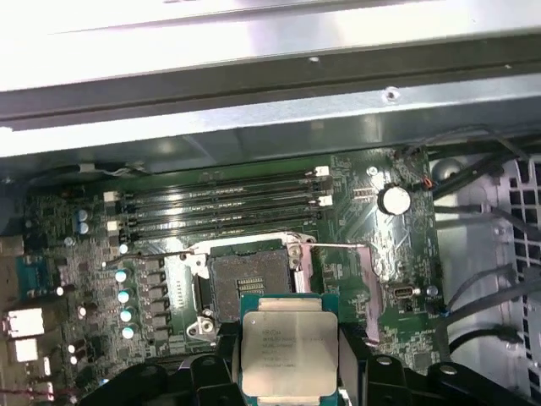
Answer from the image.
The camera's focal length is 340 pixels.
Which direction would be a mistaken instruction for sliding from the socket over to the round coin battery at (394, 200) in this image, right or left?

left

If this photo were printed on clear film and viewed from the back, would the round coin battery at (394, 200) be on the left or right of the socket?

left

